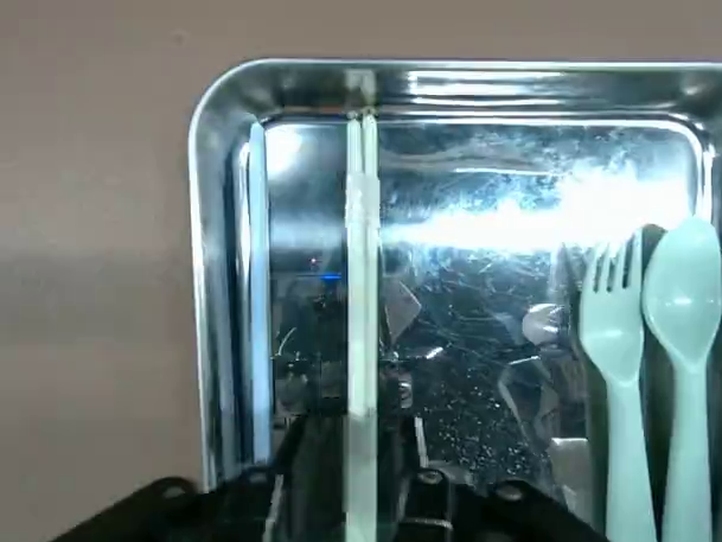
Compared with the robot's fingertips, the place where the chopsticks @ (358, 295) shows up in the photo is higher.
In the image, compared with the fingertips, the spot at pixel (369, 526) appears lower.
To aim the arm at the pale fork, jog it 0.10 m to the right and 0.02 m up.
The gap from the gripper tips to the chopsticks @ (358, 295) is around 0.05 m.
